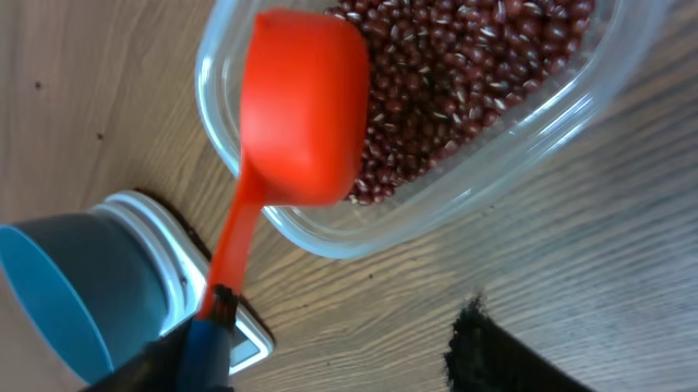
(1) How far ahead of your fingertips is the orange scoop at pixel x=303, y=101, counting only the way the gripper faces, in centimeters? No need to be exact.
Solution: approx. 4 cm
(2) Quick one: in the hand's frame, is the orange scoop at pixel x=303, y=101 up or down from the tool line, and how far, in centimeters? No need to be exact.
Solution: 5 cm up
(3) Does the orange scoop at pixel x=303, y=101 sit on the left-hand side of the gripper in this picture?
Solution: yes
